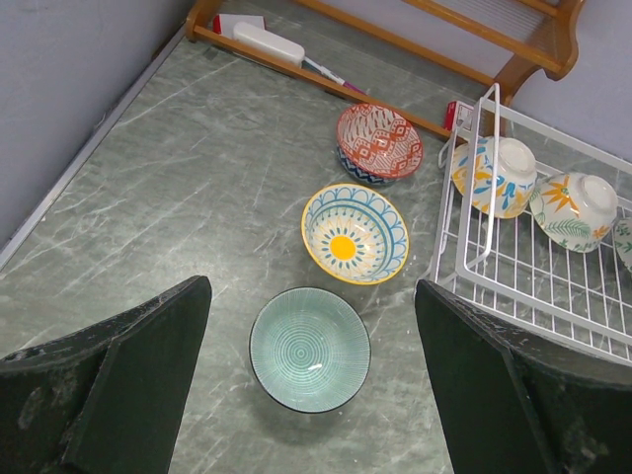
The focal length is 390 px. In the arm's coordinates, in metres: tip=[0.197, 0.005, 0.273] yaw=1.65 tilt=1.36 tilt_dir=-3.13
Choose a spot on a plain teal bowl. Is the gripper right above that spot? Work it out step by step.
Plain teal bowl: pixel (310, 348)
Where the gripper would land: (239, 379)
Gap right in the image ≈ 0.068 m
Gap up in the image ≈ 0.032 m
Image right, in the arm's axes = (cos(yaw), sin(yaw)) = (cos(1.65), sin(1.65)) = (-0.079, 0.997)
Image up, in the arm's axes = (-sin(yaw), cos(yaw)) = (-0.997, -0.079)
Move = gap right · image right + gap up · image up = 0.068 · (-0.079, 0.997) + 0.032 · (-0.997, -0.079) = (-0.037, 0.065) m
Target = tip + move = (0.197, 0.005) + (-0.037, 0.065) = (0.160, 0.070) m
Length of the move = √((-0.037)² + 0.065²) = 0.075 m
Lined up (within 0.02 m)? 0.075 ≥ 0.02, so no
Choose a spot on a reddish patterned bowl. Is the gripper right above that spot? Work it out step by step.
Reddish patterned bowl: pixel (380, 150)
Where the gripper would land: (239, 379)
Gap right in the image ≈ 0.164 m
Gap up in the image ≈ 0.306 m
Image right, in the arm's axes = (cos(yaw), sin(yaw)) = (cos(1.65), sin(1.65)) = (-0.079, 0.997)
Image up, in the arm's axes = (-sin(yaw), cos(yaw)) = (-0.997, -0.079)
Move = gap right · image right + gap up · image up = 0.164 · (-0.079, 0.997) + 0.306 · (-0.997, -0.079) = (-0.318, 0.139) m
Target = tip + move = (0.197, 0.005) + (-0.318, 0.139) = (-0.121, 0.144) m
Length of the move = √((-0.318)² + 0.139²) = 0.347 m
Lined up (within 0.02 m)? 0.347 ≥ 0.02, so no
